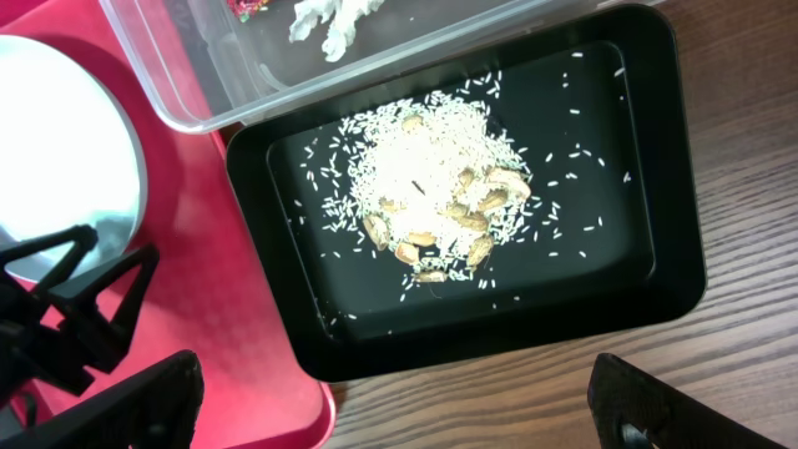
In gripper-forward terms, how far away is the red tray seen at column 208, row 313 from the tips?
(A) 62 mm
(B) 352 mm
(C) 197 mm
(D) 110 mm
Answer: C
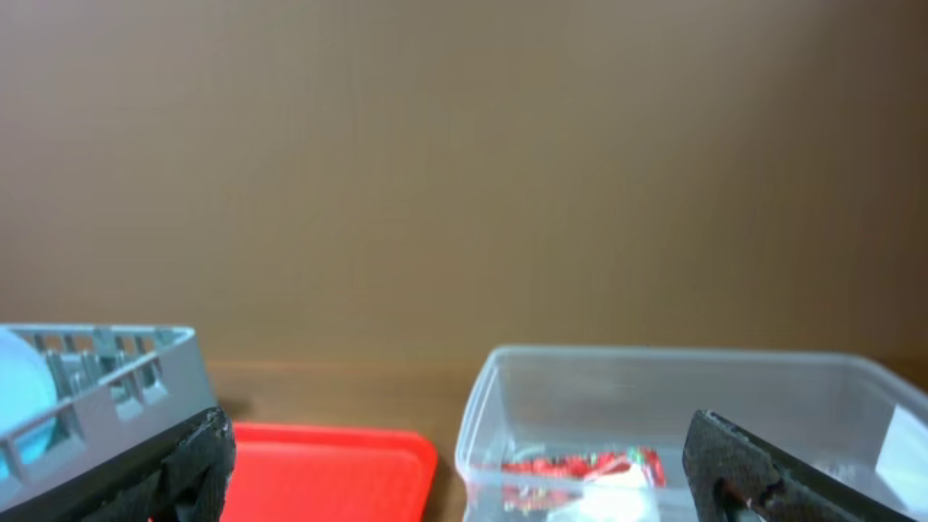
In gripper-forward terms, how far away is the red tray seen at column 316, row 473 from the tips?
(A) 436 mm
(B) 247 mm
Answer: B
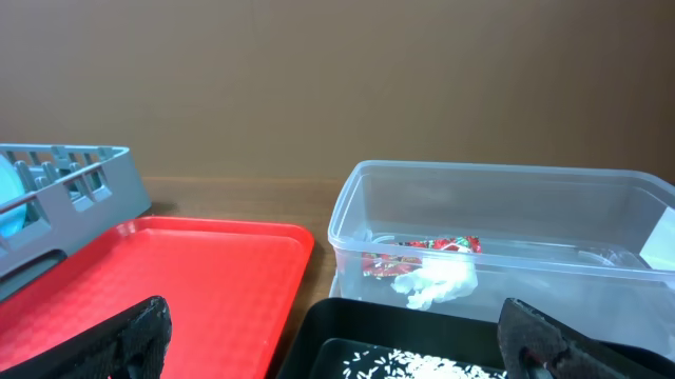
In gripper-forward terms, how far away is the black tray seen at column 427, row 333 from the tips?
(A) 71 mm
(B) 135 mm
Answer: B
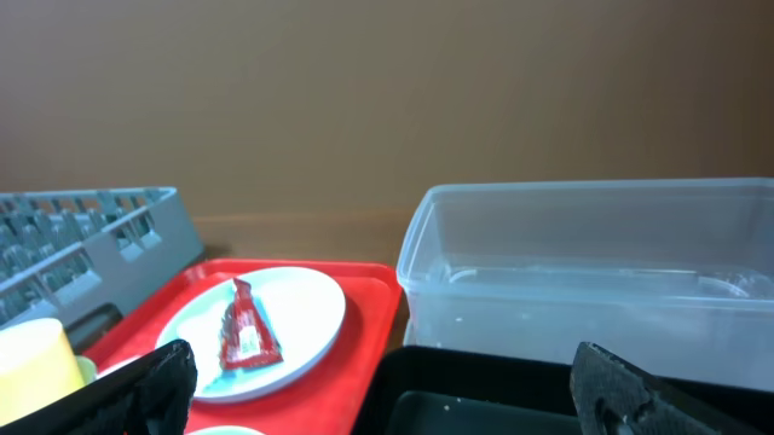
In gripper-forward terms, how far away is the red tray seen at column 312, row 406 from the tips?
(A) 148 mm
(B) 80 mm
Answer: A
